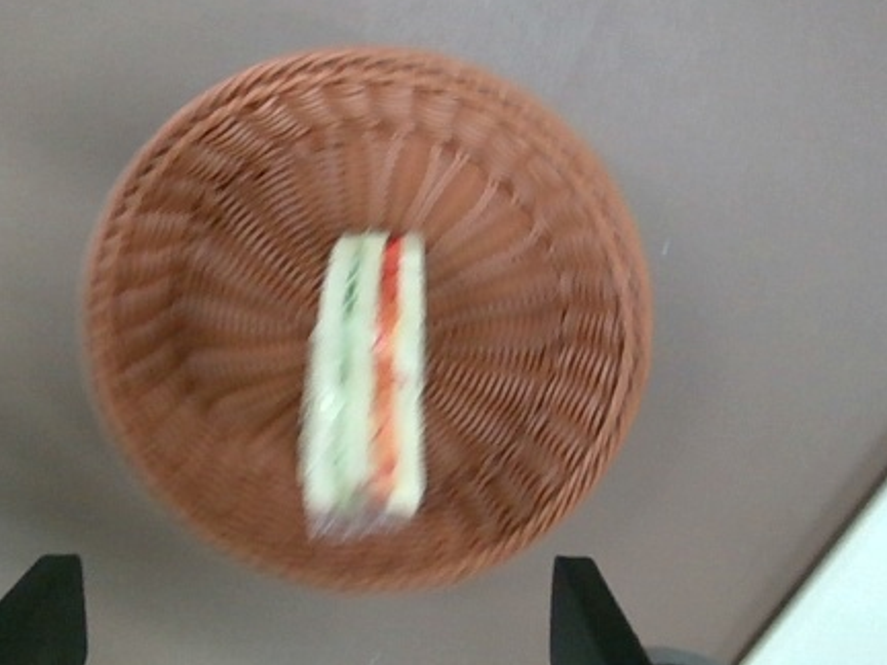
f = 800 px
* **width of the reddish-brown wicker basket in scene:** 287 millimetres
